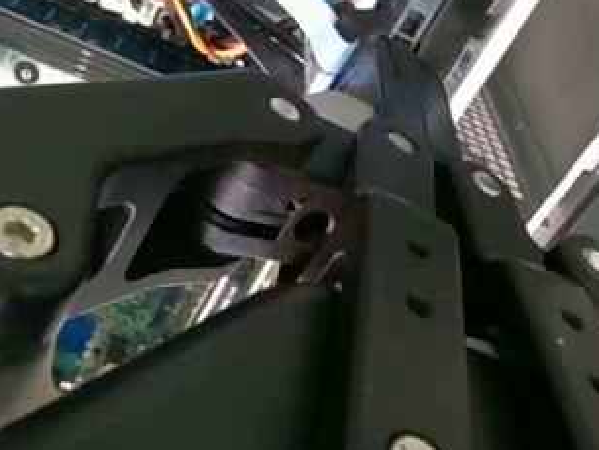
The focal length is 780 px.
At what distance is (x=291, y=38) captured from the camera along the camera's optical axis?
1.004ft

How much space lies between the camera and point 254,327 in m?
0.081

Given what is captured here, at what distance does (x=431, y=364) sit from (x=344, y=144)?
0.169 feet

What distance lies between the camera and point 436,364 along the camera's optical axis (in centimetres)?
7.7

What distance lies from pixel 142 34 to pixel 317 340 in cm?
29.6

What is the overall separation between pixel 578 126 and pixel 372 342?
0.746 feet

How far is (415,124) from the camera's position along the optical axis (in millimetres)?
132

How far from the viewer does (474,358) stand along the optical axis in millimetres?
94

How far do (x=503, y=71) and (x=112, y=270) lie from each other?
0.949ft

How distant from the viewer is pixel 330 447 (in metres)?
0.068

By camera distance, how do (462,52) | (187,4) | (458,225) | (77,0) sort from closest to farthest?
1. (458,225)
2. (462,52)
3. (187,4)
4. (77,0)

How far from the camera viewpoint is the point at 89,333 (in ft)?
1.564

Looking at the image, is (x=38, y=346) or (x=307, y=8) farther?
(x=307, y=8)

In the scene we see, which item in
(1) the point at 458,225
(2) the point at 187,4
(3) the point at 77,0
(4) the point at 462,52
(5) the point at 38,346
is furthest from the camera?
(3) the point at 77,0

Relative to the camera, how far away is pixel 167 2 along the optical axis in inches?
11.71

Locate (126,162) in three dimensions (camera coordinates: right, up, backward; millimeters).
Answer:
(-19, 7, -89)

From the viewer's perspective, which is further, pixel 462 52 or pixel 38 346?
pixel 462 52

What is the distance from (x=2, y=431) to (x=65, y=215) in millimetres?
22

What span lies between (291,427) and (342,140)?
58 mm

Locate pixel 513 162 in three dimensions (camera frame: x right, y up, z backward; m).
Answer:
(0.084, 0.025, -0.299)

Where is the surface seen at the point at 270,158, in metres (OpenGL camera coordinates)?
(-0.004, 0.010, -0.109)

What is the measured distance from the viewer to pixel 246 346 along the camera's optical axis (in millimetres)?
79

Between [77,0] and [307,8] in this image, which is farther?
[77,0]
